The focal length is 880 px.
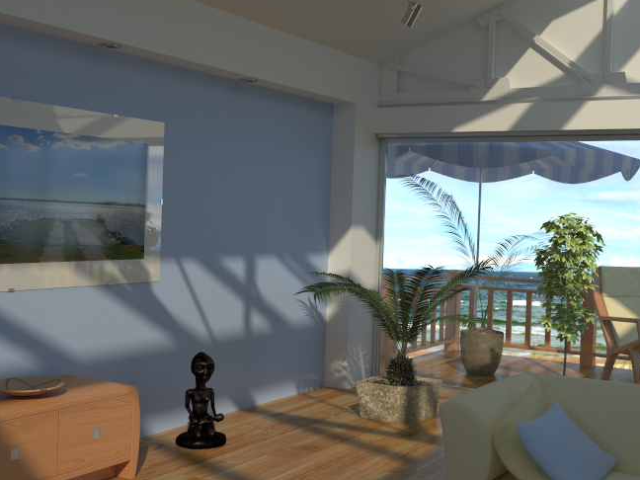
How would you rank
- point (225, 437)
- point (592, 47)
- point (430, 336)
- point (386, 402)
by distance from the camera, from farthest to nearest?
point (430, 336) → point (592, 47) → point (386, 402) → point (225, 437)

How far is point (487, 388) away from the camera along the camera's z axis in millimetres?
3540

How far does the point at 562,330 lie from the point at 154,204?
8.75 ft

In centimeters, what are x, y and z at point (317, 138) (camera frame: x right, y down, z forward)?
(-2, -77, 663)

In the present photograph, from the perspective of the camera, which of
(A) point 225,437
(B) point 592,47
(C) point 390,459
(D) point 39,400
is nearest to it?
(D) point 39,400

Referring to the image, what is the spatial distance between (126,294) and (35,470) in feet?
4.42

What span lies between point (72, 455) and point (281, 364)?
2442 mm

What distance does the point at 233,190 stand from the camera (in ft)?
19.1

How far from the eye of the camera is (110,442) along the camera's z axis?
4271mm

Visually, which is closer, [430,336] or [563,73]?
[563,73]

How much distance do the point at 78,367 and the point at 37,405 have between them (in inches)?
33.4

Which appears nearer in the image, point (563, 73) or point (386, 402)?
point (386, 402)

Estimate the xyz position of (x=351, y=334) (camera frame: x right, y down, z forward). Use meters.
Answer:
(0.24, 0.73, 6.78)

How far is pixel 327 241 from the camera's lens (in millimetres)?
6812

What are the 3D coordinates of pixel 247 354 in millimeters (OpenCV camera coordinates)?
(-491, 777, 6024)

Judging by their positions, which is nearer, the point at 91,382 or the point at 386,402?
the point at 91,382

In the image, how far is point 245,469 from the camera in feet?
15.1

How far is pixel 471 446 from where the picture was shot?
3251 mm

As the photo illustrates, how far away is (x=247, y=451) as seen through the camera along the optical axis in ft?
16.2

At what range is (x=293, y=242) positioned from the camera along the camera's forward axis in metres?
6.43

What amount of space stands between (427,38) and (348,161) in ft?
3.70

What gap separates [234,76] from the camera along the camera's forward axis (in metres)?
5.63

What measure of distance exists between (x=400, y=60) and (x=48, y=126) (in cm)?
324
